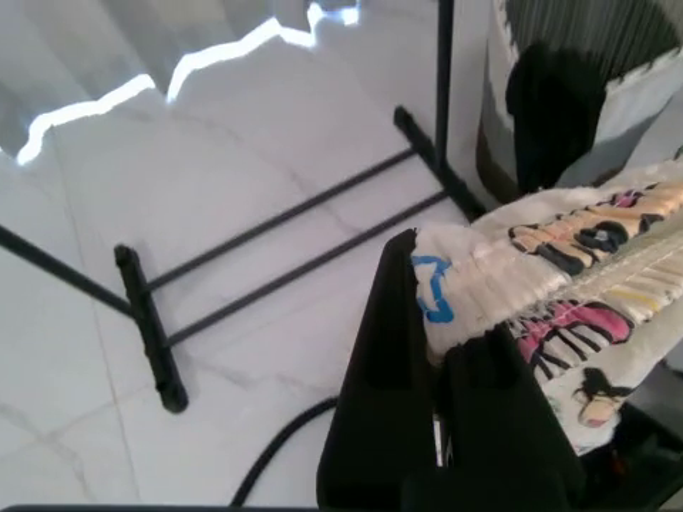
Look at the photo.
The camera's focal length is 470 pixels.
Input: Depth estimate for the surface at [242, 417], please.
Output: It's roughly 87.4 cm from the lens.
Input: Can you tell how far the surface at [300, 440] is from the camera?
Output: Around 84.0 cm.
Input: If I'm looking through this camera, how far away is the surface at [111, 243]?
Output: Roughly 109.8 cm.
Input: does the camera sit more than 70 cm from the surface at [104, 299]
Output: yes
